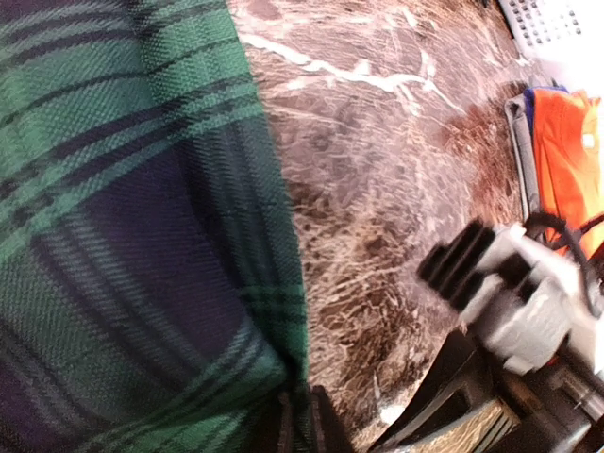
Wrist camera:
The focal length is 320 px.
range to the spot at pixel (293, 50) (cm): 12.9
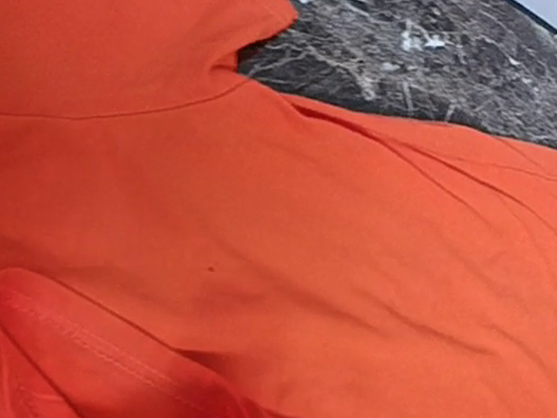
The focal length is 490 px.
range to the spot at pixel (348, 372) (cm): 23.7
